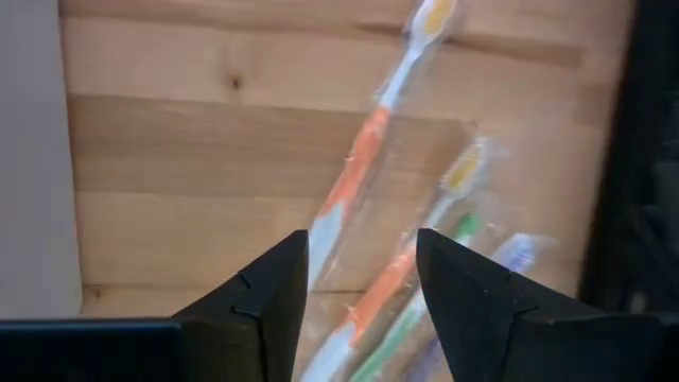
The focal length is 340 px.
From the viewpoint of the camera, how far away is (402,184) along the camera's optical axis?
0.606 feet

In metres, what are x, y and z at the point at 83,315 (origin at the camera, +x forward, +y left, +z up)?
(0.167, 0.124, -0.061)

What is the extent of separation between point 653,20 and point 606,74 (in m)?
0.035

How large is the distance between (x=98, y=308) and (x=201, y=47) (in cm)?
13.5

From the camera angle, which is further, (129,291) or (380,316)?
(380,316)

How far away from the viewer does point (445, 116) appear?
18.2cm

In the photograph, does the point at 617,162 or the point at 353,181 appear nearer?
the point at 353,181

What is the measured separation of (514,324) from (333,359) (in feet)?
0.522

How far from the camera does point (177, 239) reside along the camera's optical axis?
168 mm

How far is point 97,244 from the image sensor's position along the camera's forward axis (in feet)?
0.532

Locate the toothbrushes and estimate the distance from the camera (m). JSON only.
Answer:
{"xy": [365, 159], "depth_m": 0.178}

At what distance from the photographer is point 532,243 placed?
0.682 feet

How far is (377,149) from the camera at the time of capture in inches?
7.01

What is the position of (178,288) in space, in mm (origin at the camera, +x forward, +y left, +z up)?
(173, 79, -49)

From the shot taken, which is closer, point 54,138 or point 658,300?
point 54,138

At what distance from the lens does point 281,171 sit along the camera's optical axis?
0.171m

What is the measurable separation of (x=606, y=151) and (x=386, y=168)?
13.7 cm

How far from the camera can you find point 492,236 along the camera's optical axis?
0.203 meters
